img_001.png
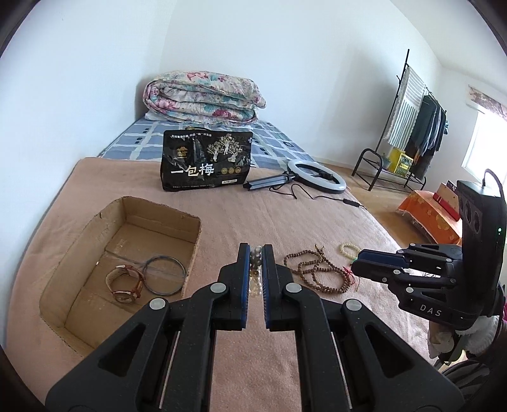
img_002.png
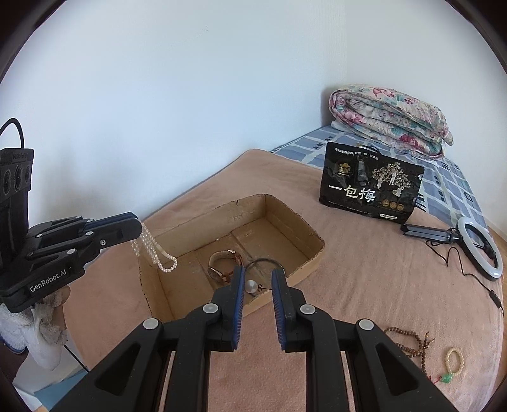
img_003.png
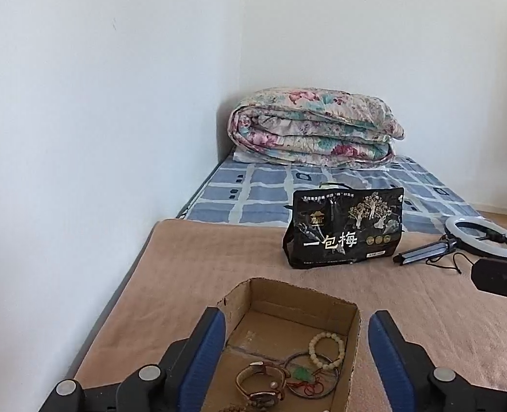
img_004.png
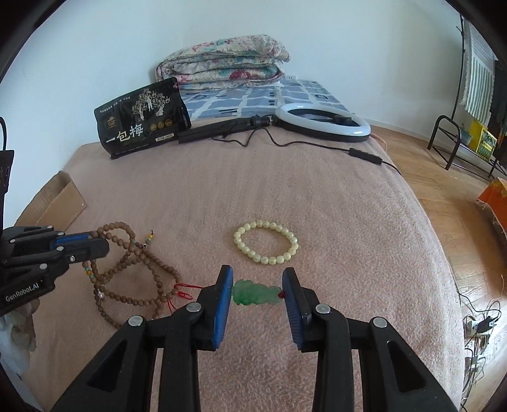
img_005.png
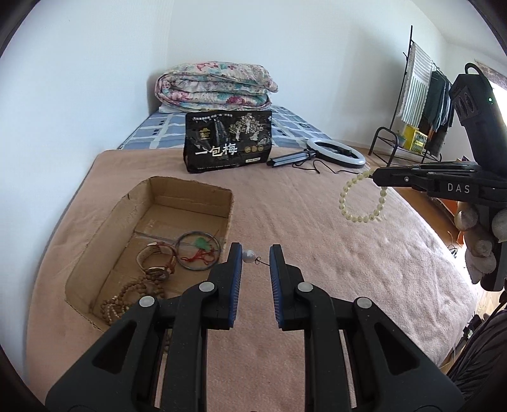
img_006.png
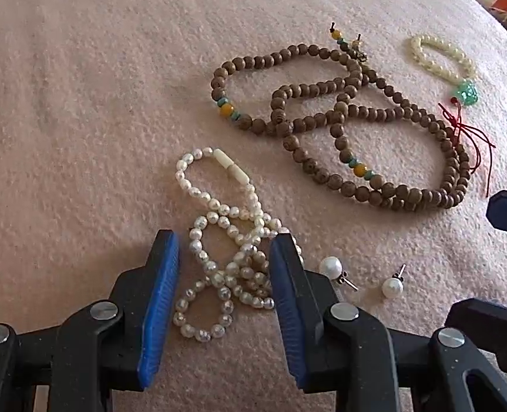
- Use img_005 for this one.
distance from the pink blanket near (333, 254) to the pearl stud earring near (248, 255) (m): 0.230
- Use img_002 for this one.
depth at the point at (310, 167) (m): 0.564
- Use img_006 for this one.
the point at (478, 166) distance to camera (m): 0.190
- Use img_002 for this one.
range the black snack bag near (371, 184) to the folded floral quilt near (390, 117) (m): 0.754
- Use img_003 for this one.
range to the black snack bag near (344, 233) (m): 0.548
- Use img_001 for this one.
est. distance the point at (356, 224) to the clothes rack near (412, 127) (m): 2.120
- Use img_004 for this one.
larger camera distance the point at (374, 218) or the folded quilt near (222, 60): folded quilt near (222, 60)
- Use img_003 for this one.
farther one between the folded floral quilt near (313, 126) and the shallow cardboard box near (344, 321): folded floral quilt
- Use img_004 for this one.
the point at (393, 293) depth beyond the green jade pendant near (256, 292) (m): 0.038
